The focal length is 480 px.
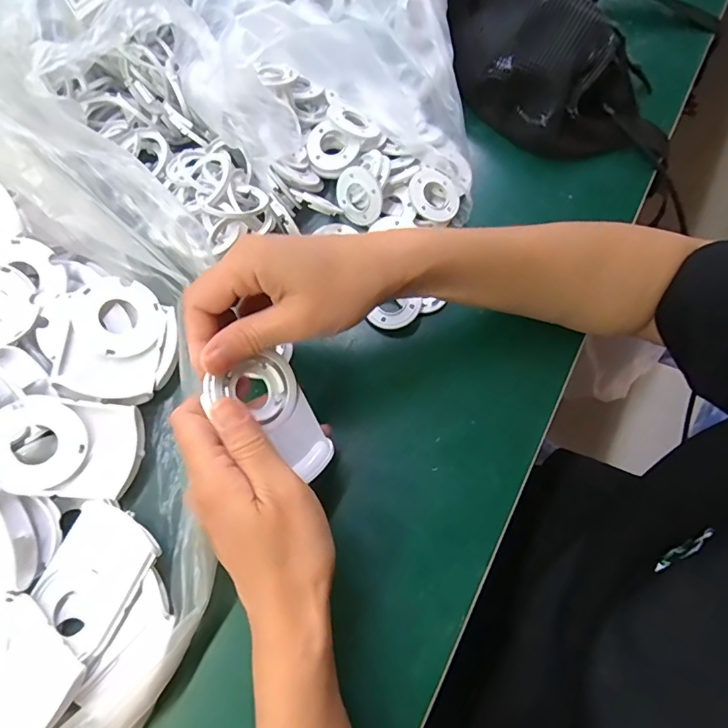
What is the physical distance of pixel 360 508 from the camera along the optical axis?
318 mm

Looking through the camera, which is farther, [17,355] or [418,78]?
[418,78]

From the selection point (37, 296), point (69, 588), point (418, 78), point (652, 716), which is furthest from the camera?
point (418, 78)

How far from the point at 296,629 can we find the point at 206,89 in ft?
1.216

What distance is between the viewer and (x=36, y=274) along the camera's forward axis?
1.032ft

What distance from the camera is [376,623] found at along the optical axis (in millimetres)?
291

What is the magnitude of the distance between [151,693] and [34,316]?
0.234 m

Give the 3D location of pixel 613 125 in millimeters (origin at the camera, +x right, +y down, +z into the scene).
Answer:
(224, -214, 431)

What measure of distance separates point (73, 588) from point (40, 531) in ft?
0.133

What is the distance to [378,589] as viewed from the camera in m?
0.300

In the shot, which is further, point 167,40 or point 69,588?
point 167,40

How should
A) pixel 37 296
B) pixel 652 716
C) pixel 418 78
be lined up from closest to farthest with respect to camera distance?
pixel 652 716 < pixel 37 296 < pixel 418 78

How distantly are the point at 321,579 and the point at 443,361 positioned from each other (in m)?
0.218

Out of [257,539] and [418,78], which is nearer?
[257,539]

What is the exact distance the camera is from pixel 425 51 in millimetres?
422

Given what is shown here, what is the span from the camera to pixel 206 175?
36.6 cm

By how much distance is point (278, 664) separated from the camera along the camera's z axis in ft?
0.719

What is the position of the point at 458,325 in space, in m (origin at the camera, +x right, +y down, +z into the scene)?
(0.077, -0.031, 0.389)

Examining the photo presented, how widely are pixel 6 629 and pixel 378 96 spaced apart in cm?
45.3

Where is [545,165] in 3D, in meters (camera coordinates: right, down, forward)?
(0.166, -0.182, 0.439)

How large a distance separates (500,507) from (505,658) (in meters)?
0.225

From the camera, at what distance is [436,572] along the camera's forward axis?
301 millimetres

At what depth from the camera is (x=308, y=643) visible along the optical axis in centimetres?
21.9
